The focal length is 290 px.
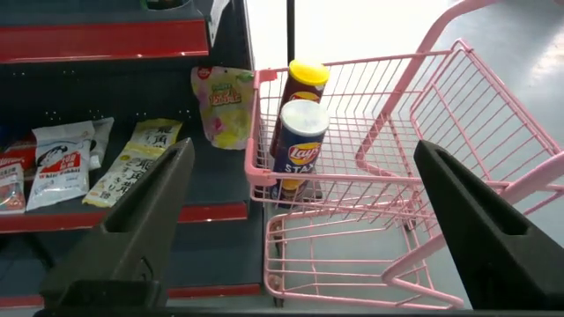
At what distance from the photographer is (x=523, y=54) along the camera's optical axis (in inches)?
82.86

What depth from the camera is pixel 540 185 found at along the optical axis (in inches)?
14.73

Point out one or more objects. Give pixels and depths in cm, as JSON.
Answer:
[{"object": "blue can", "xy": [297, 163], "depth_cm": 43.2}]

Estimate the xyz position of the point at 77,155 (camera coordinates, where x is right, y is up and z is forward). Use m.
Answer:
(-0.501, 0.010, 0.713)

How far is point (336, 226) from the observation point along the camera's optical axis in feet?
3.871

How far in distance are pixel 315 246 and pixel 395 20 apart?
2.204m

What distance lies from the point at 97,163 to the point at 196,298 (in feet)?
1.854

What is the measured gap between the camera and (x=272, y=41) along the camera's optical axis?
2.175 m

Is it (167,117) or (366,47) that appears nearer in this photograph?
(167,117)

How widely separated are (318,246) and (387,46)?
5.751ft

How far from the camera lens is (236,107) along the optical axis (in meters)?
0.718

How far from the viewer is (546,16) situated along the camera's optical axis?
8.062 ft

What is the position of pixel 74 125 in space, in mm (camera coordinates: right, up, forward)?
(-537, 89, 754)

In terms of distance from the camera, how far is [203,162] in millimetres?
748

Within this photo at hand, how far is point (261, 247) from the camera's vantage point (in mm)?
1005

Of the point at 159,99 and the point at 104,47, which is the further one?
the point at 159,99

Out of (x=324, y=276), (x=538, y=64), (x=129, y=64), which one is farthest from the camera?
(x=538, y=64)

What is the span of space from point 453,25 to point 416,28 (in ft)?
1.021
